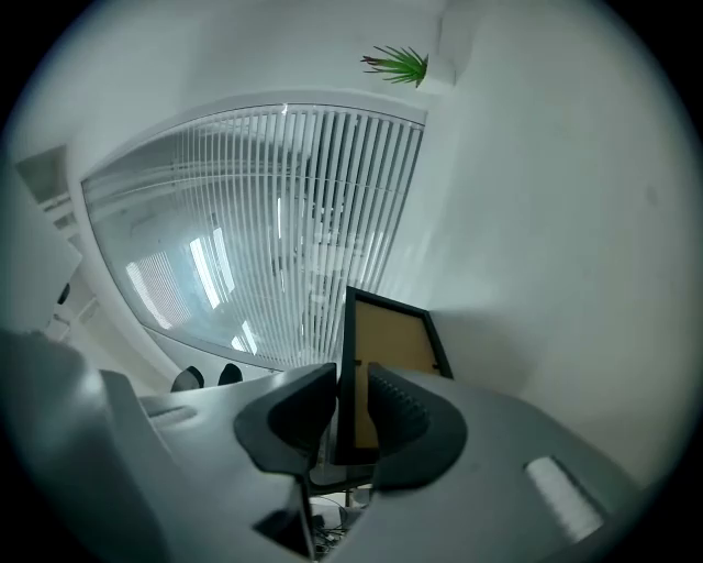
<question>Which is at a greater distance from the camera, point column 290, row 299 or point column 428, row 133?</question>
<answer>point column 290, row 299</answer>
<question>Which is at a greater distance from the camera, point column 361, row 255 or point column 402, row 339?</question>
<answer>point column 361, row 255</answer>
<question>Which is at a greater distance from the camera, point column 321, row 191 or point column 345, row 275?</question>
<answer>point column 345, row 275</answer>
